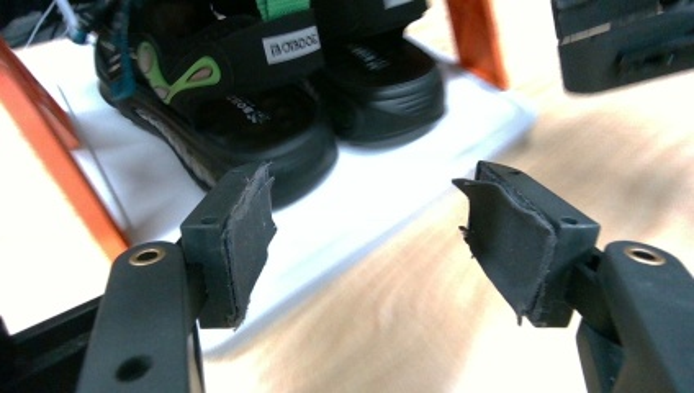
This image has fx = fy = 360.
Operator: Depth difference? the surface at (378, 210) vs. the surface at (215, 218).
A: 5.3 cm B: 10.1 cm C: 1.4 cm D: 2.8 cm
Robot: B
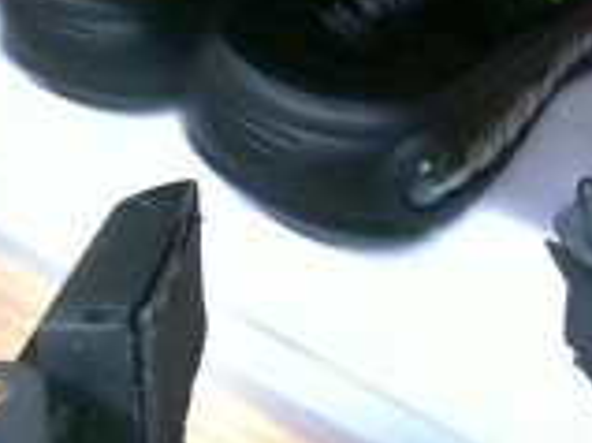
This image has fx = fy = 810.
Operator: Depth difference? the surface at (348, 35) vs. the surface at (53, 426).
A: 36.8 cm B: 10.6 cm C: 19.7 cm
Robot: B
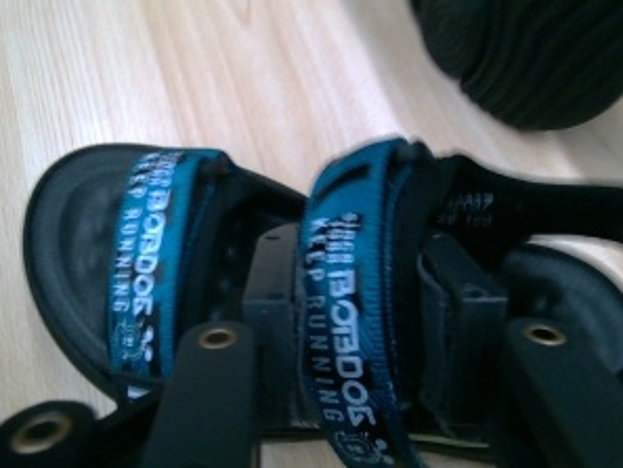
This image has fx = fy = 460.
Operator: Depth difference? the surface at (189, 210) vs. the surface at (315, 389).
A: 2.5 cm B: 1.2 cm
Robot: A
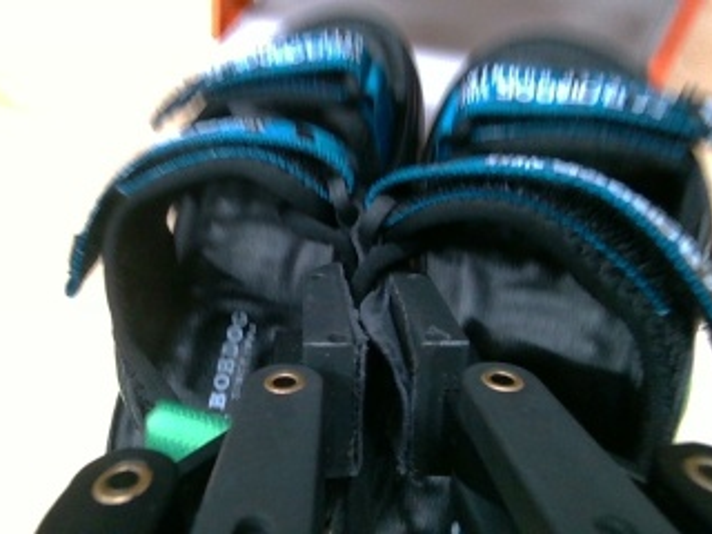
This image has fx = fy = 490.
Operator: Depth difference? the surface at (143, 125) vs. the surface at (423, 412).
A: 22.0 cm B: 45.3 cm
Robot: A
